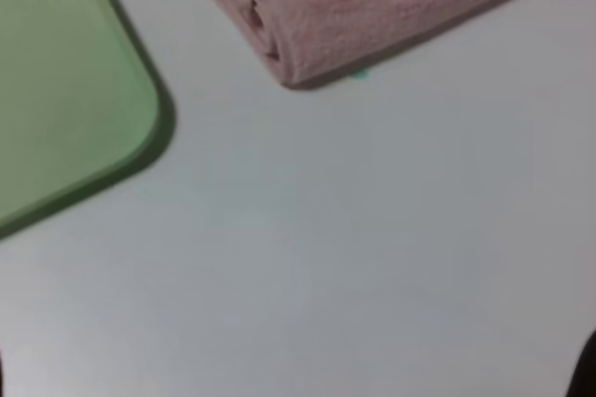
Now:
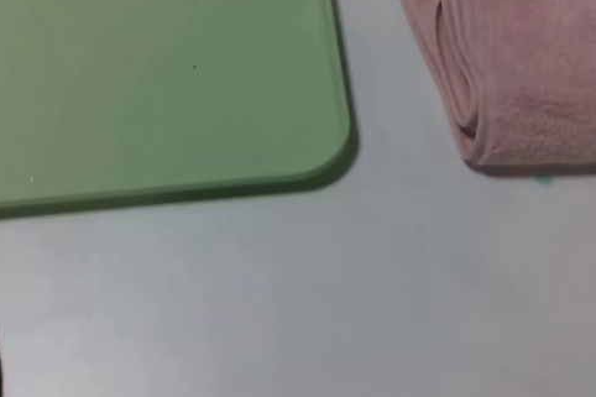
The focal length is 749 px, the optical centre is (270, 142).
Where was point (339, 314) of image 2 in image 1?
[211, 282]
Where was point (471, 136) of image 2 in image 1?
[277, 59]
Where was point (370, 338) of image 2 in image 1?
[247, 293]
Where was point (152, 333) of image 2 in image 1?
[30, 379]
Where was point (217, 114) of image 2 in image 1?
[15, 127]
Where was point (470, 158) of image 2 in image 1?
[285, 80]
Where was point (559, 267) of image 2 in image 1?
[396, 155]
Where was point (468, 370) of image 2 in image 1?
[346, 285]
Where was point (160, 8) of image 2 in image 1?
out of view
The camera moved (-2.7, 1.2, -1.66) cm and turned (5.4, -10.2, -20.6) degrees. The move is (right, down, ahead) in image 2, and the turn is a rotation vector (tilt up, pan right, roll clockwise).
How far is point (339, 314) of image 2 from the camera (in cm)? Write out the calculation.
Same point in image 1: (211, 282)
Lens distortion: small
Without the rotation = (211, 282) rotated by (-5.4, 10.2, 20.6) degrees = (283, 348)
Disparity in x = 283 - 339 = -56 px
Pixels from centre = 283 - 270 = 13 px
Depth = (focal length · move right - pixels from centre · move ahead) / disparity = (749 · (-2.7) - 13 · (-1.66)) / (-56) = (-2022.3 - (-21.58)) / (-56) = -2000.72 / (-56) = 35.7 cm
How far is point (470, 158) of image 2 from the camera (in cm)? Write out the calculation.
Same point in image 1: (285, 80)
Lens distortion: small
Without the rotation = (285, 80) rotated by (-5.4, 10.2, 20.6) degrees = (426, 182)
Disparity in x = 426 - 470 = -44 px
Pixels from centre = 426 - 270 = 156 px
Depth = (focal length · move right - pixels from centre · move ahead) / disparity = (749 · (-2.7) - 156 · (-1.66)) / (-44) = (-2022.3 - (-258.96)) / (-44) = -1763.34 / (-44) = 40.1 cm
